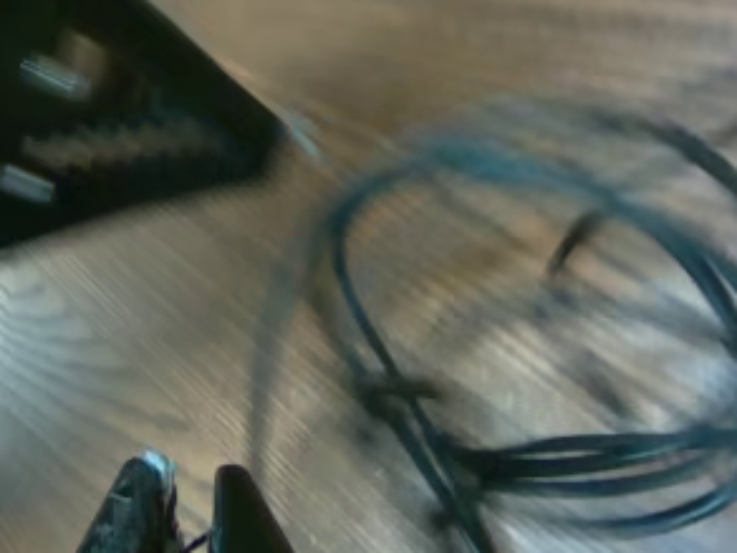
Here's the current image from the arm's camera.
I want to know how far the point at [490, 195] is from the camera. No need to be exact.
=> 0.34 m
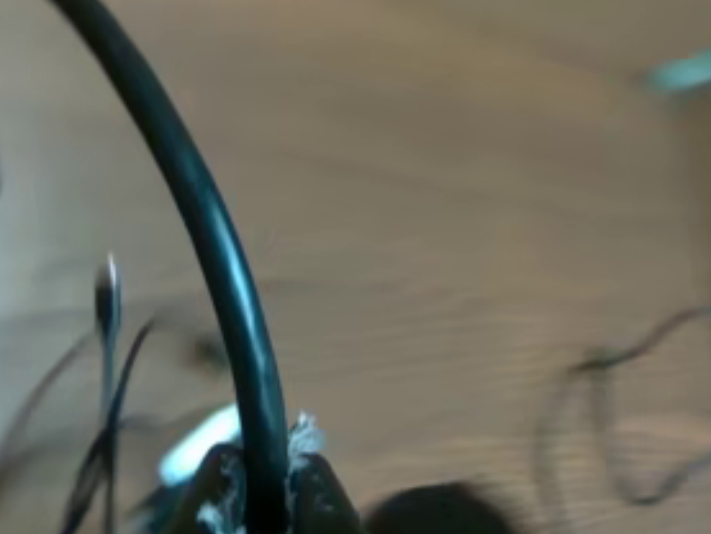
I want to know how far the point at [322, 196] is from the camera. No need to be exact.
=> 0.60 m
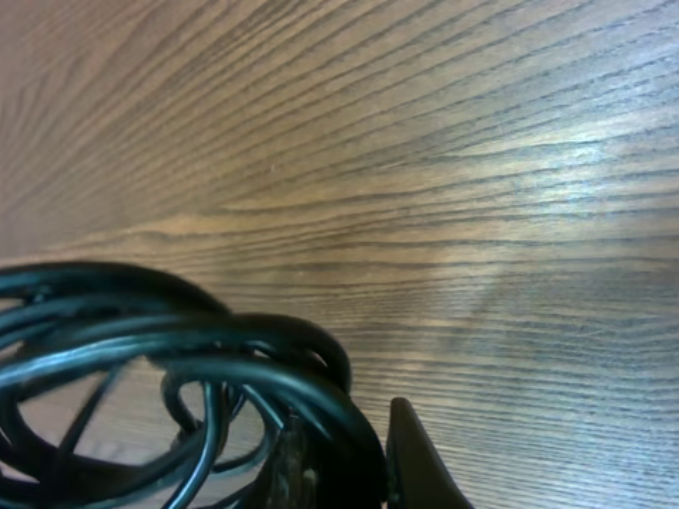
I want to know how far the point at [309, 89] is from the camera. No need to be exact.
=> 0.22 m
